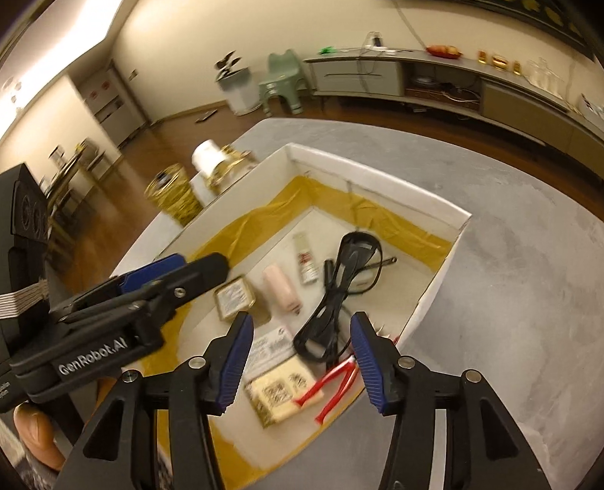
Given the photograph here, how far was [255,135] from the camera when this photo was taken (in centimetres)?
60.4

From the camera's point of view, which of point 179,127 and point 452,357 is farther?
point 179,127

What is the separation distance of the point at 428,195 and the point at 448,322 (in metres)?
0.147

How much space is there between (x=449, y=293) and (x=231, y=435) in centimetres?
30.7

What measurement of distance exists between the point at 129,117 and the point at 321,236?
593.8 cm

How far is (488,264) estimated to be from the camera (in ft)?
0.770

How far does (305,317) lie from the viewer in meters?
0.271

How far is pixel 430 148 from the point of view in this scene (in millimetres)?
387

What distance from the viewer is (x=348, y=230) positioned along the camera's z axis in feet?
1.057

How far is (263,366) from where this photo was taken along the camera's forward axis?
224 mm

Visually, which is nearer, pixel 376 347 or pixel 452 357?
pixel 376 347

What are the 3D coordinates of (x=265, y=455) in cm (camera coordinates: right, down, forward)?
(-4.0, 23.1, 18.0)

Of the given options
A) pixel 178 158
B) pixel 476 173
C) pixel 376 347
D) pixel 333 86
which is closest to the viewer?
pixel 376 347

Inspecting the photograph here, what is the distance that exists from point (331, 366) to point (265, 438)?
11.7 centimetres

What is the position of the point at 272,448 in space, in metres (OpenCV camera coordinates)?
(-0.031, 0.220, 0.184)

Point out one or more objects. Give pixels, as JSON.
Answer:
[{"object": "black cable", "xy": [340, 283]}]

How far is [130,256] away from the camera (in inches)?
18.41

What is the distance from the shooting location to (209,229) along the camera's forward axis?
0.253m
